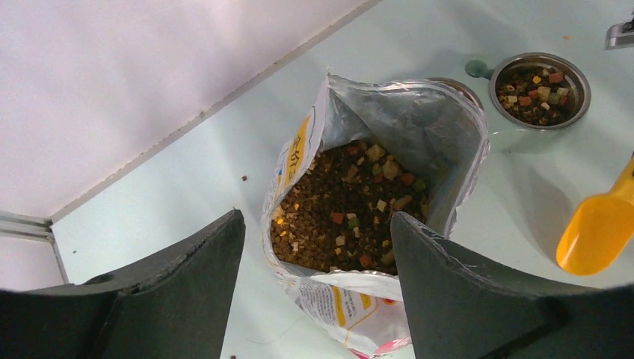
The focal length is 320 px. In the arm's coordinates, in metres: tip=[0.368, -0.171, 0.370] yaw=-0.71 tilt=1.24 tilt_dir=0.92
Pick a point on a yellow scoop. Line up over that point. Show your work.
Yellow scoop: at (599, 231)
Going straight down, the gripper lands at: (354, 267)
Gap right in the image ~ 0.311 m
Gap up in the image ~ 0.042 m
Image right, in the arm's axes = (cos(yaw), sin(yaw)) = (cos(-0.71), sin(-0.71)) = (0.758, -0.652)
Image up, in the arm's axes = (-sin(yaw), cos(yaw)) = (0.652, 0.758)
Move = gap right * image right + gap up * image up = 0.311 * (0.758, -0.652) + 0.042 * (0.652, 0.758) = (0.263, -0.171) m
Goal = tip + move = (0.368, -0.171) + (0.263, -0.171) = (0.631, -0.342) m
Distance to move = sqrt(0.263**2 + (-0.171)**2) = 0.314 m
Already lined up (within 0.02 m)? 0.314 >= 0.02, so no
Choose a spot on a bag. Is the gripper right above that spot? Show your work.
Bag: at (413, 116)
Going straight down, the gripper lands at: (354, 267)
Gap right in the image ~ 0.071 m
Gap up in the image ~ 0.127 m
Image right, in the arm's axes = (cos(yaw), sin(yaw)) = (cos(-0.71), sin(-0.71)) = (0.758, -0.652)
Image up, in the arm's axes = (-sin(yaw), cos(yaw)) = (0.652, 0.758)
Move = gap right * image right + gap up * image up = 0.071 * (0.758, -0.652) + 0.127 * (0.652, 0.758) = (0.137, 0.050) m
Goal = tip + move = (0.368, -0.171) + (0.137, 0.050) = (0.505, -0.121) m
Distance to move = sqrt(0.137**2 + 0.050**2) = 0.146 m
Lined up (within 0.02 m)? 0.146 >= 0.02, so no
